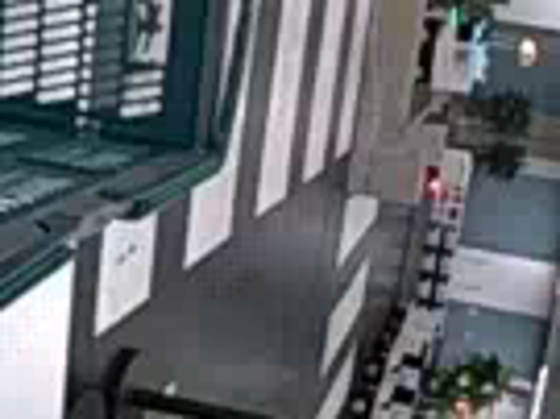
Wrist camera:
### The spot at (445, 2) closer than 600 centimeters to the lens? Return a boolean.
False

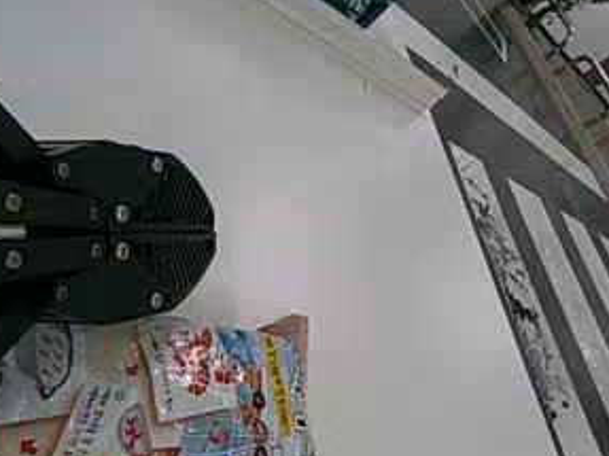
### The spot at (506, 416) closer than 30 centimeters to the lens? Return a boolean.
False

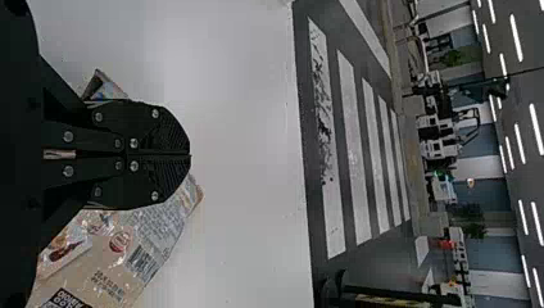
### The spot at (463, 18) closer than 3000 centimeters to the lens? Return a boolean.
True

